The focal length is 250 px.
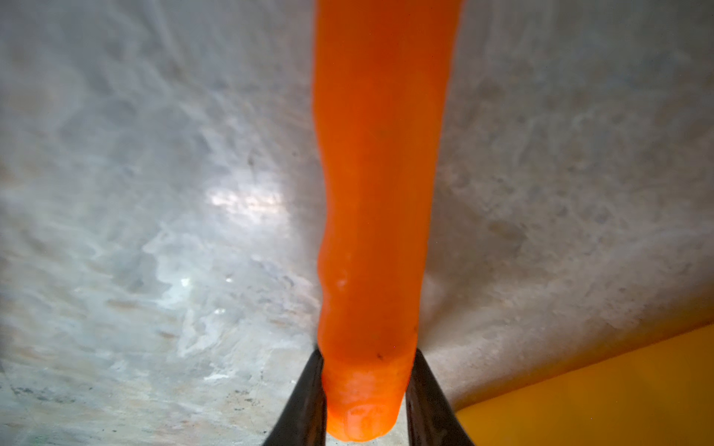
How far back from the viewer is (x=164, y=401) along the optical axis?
12.1 cm

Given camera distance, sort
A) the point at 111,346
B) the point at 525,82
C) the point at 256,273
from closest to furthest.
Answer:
the point at 525,82, the point at 256,273, the point at 111,346

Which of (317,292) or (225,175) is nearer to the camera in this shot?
(225,175)

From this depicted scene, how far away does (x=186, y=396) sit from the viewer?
4.62 inches

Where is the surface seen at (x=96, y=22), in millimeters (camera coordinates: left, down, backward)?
(37, -26, -35)

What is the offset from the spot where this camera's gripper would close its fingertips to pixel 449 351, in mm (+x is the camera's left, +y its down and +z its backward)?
(-32, -4, -1)

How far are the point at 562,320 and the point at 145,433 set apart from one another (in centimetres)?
22.6

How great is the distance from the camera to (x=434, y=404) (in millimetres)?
67

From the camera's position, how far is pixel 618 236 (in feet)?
0.202

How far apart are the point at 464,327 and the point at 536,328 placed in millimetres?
26

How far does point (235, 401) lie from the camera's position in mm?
122

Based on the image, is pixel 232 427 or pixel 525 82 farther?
pixel 232 427

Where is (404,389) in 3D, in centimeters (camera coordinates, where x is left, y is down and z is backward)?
(-1.2, 4.9, -7.8)

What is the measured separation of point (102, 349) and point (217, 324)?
0.048 m

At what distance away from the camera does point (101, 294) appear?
7.1 centimetres

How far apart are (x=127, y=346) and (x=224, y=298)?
0.163ft

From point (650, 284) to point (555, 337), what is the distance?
0.032 meters

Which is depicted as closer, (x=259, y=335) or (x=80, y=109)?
(x=80, y=109)

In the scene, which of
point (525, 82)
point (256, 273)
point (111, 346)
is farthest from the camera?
point (111, 346)

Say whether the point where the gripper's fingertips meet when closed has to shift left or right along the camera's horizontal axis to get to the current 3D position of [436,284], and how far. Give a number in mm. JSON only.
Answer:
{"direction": "right", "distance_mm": 20}

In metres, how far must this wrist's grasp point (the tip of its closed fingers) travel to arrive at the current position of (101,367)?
0.103

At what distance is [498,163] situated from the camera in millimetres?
49

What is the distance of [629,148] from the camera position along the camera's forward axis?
48 mm

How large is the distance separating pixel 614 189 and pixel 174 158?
3.52 inches

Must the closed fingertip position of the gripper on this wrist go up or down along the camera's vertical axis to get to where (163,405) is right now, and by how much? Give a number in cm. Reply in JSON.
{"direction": "down", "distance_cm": 3.5}

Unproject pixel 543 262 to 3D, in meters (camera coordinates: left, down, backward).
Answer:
(-0.048, 0.011, -0.067)

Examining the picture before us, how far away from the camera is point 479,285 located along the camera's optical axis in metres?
0.072
